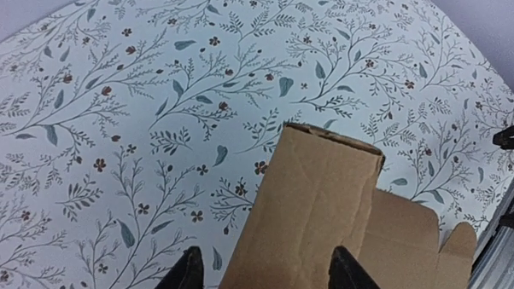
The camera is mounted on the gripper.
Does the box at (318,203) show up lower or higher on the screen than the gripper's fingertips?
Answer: higher
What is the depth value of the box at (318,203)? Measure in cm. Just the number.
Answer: 14.5
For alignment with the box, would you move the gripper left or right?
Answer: right
